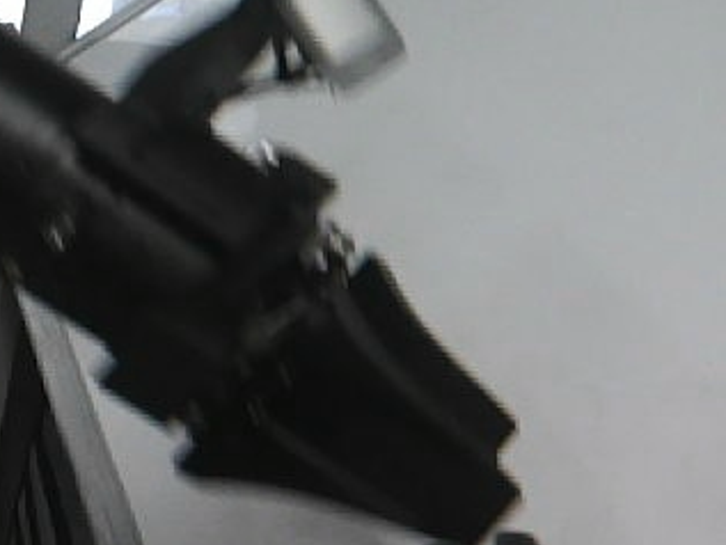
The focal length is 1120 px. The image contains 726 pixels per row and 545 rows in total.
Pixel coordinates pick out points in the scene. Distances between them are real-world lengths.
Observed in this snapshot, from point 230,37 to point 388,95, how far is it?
1.085 feet

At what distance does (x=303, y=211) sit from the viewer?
0.28 meters

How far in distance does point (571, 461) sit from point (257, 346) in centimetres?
18.2

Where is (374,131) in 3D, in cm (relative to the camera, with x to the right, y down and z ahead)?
(0.7, -7.5, 60.8)

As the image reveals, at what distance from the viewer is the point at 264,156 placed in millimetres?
295

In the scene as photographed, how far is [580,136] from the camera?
0.53 metres

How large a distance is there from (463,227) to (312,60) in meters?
0.25

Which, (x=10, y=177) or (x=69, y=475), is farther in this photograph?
(x=69, y=475)

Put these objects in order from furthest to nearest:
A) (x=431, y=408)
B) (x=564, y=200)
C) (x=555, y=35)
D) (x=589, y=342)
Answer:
(x=555, y=35)
(x=564, y=200)
(x=589, y=342)
(x=431, y=408)

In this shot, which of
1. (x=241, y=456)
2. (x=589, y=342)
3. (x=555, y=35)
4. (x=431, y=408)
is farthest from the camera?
(x=555, y=35)

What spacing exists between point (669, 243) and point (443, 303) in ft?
0.35

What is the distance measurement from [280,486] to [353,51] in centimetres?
11.4

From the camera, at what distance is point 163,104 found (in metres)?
0.29

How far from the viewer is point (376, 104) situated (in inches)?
24.54

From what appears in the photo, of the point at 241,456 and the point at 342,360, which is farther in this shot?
the point at 241,456

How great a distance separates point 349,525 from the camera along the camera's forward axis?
44.9cm

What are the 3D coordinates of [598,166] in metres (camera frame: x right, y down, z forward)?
(0.108, -0.049, 0.508)

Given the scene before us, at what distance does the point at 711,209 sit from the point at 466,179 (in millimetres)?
132

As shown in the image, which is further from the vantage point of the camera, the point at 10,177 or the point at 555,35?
the point at 555,35

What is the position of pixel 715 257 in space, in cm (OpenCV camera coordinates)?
(14.2, -0.6, 44.2)

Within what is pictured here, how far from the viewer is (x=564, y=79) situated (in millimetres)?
557

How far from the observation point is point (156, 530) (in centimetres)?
49.7

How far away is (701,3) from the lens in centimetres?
54.0
